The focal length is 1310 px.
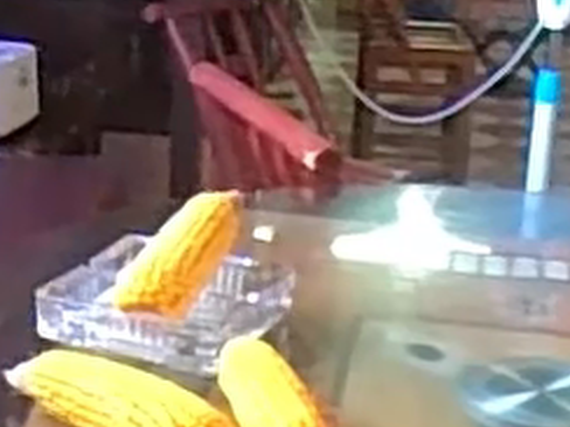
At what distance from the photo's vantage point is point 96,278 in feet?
3.209

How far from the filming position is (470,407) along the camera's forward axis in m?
0.920

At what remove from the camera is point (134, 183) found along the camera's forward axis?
200.9 cm

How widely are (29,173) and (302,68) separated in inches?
33.98

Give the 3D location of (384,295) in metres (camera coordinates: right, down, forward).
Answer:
(0.080, 0.066, 1.065)

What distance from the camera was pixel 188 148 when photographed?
2.721 meters

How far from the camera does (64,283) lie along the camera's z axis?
0.952 meters

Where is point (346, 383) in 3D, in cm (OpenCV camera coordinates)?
(4.3, 11.9, 92.0)

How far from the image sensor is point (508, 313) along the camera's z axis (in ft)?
3.501

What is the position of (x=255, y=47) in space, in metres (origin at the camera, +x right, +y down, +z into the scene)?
(-0.058, -0.326, 2.563)

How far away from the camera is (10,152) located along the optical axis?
2.091 m

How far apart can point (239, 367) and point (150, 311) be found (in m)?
0.097

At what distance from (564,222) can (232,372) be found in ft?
5.939

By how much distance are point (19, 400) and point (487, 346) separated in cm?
36.3

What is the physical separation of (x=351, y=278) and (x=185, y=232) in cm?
18.0

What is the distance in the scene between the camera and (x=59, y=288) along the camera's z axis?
94.1cm

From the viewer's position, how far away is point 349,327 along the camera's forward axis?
3.331ft
